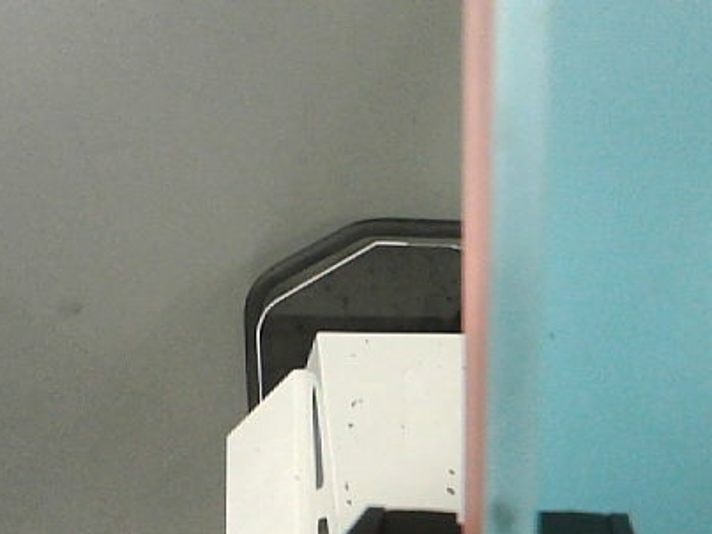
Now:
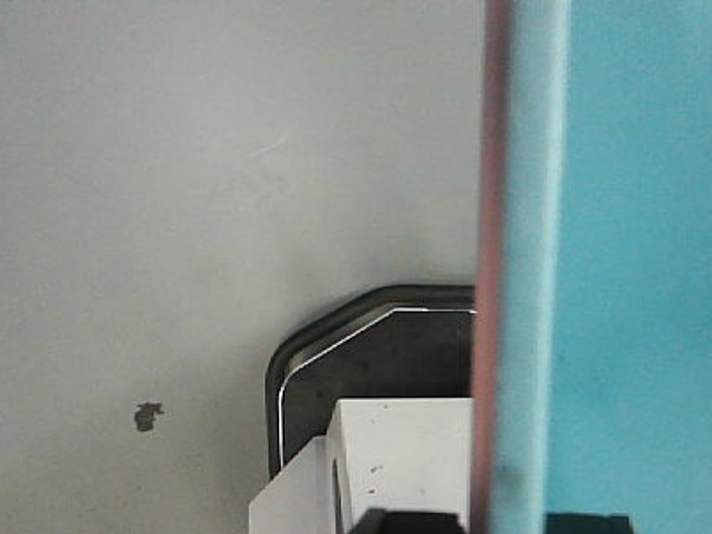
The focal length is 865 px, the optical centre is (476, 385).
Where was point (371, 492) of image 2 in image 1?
[351, 425]
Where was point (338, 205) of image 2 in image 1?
[319, 131]
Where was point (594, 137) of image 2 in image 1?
out of view
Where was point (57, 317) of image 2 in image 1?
[29, 238]
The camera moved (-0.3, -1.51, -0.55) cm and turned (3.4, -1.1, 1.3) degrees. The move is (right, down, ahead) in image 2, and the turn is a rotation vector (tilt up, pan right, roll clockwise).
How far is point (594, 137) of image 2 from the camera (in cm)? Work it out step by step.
Same point in image 1: out of view, so can't triangulate
Depth ≈ 16.1 cm
